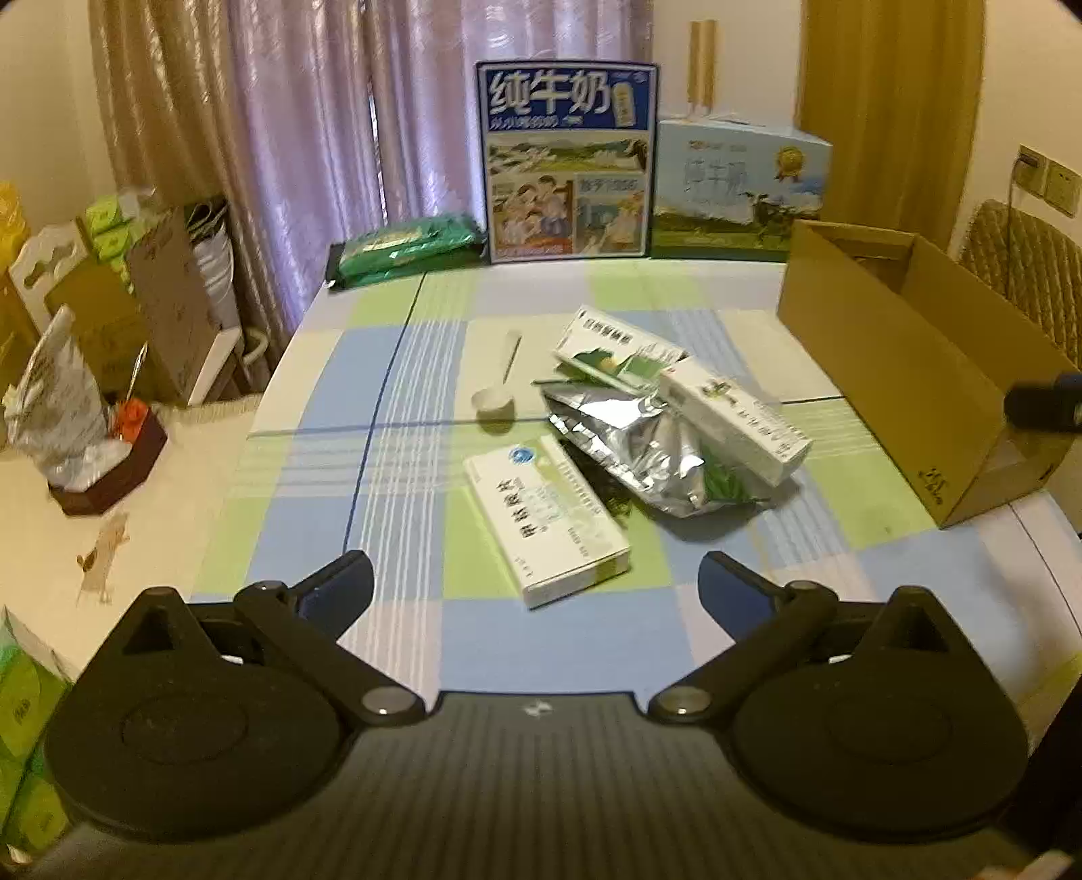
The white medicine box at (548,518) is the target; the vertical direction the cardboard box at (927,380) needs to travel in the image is down.
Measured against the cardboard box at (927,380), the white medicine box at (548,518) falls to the left in the image.
